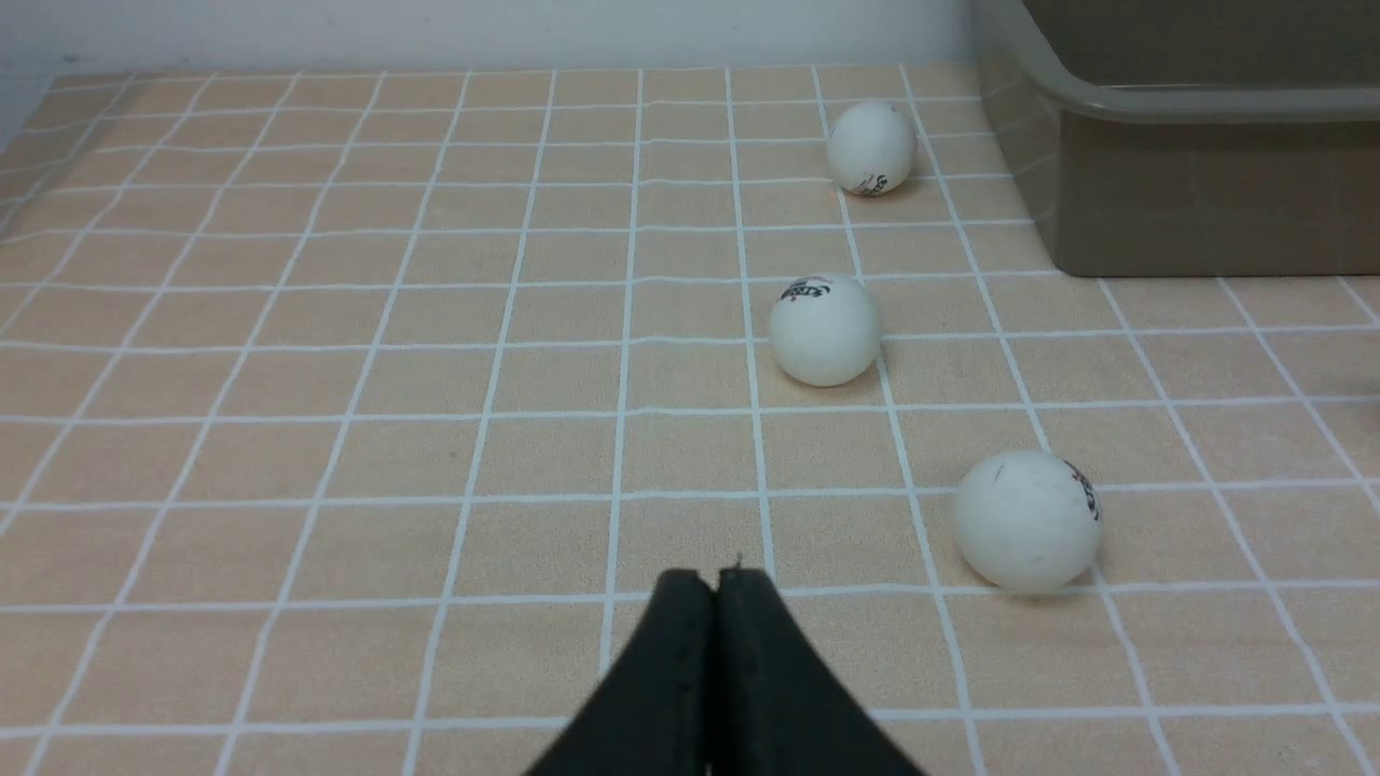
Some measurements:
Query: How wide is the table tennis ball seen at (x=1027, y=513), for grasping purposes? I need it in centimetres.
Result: 3.9 cm
